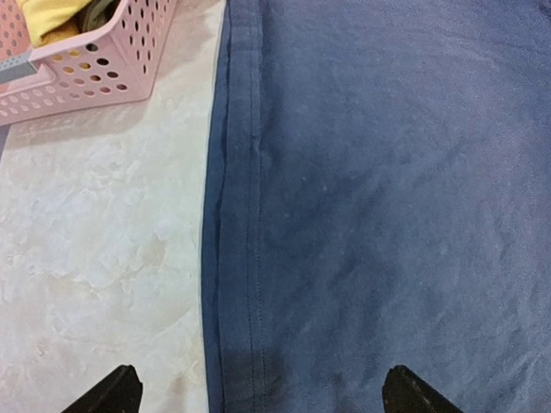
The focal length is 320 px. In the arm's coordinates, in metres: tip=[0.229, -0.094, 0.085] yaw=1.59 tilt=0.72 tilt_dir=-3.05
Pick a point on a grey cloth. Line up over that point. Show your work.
Grey cloth: pixel (386, 207)
Where the gripper would land: (271, 356)
Error right in the picture ≈ 0.073 m
Error up in the picture ≈ 0.088 m
Picture right, in the arm's axes = (cos(yaw), sin(yaw)) = (cos(1.59), sin(1.59)) = (-0.019, 1.000)
Picture up, in the arm's axes = (-sin(yaw), cos(yaw)) = (-1.000, -0.019)
Move = error right × picture right + error up × picture up = 0.073 × (-0.019, 1.000) + 0.088 × (-1.000, -0.019) = (-0.089, 0.071) m
Goal = tip + move = (0.229, -0.094) + (-0.089, 0.071) = (0.140, -0.023) m
Length of the move = √((-0.089)² + 0.071²) = 0.114 m
Already lined up (within 0.02 m)? 0.114 ≥ 0.02, so no
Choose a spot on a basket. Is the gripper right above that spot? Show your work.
Basket: pixel (13, 82)
Where the gripper would land: (271, 356)
Error right in the picture ≈ -0.187 m
Error up in the picture ≈ 0.174 m
Picture right, in the arm's axes = (cos(yaw), sin(yaw)) = (cos(1.59), sin(1.59)) = (-0.019, 1.000)
Picture up, in the arm's axes = (-sin(yaw), cos(yaw)) = (-1.000, -0.019)
Move = error right × picture right + error up × picture up = -0.187 × (-0.019, 1.000) + 0.174 × (-1.000, -0.019) = (-0.170, -0.190) m
Goal = tip + move = (0.229, -0.094) + (-0.170, -0.190) = (0.059, -0.284) m
Length of the move = √((-0.170)² + (-0.190)²) = 0.255 m
Lined up (within 0.02 m)? 0.255 ≥ 0.02, so no
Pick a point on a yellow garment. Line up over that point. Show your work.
Yellow garment: pixel (47, 16)
Where the gripper would land: (271, 356)
Error right in the picture ≈ -0.133 m
Error up in the picture ≈ 0.188 m
Picture right, in the arm's axes = (cos(yaw), sin(yaw)) = (cos(1.59), sin(1.59)) = (-0.019, 1.000)
Picture up, in the arm's axes = (-sin(yaw), cos(yaw)) = (-1.000, -0.019)
Move = error right × picture right + error up × picture up = -0.133 × (-0.019, 1.000) + 0.188 × (-1.000, -0.019) = (-0.185, -0.137) m
Goal = tip + move = (0.229, -0.094) + (-0.185, -0.137) = (0.044, -0.231) m
Length of the move = √((-0.185)² + (-0.137)²) = 0.230 m
Already lined up (within 0.02 m)? 0.230 ≥ 0.02, so no
